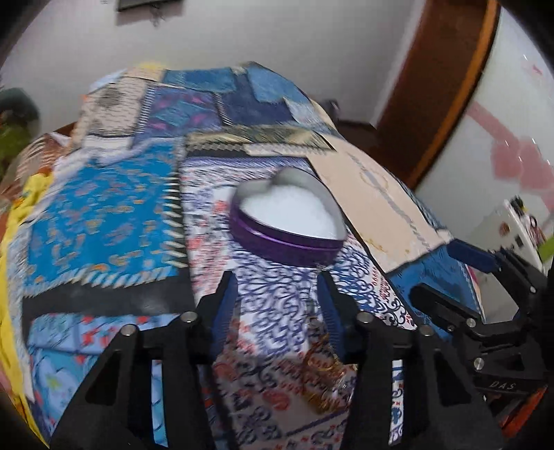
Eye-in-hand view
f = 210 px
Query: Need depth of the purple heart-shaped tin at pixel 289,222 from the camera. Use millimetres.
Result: 173 millimetres.
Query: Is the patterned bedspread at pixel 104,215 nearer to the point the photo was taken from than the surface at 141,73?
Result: Yes.
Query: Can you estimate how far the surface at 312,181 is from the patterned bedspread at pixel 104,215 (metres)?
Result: 0.218 metres.
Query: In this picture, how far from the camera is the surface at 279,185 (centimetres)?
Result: 20.4 centimetres.
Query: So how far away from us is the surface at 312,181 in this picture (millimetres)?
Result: 211 millimetres.
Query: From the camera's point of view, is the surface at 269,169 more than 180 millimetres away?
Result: Yes.
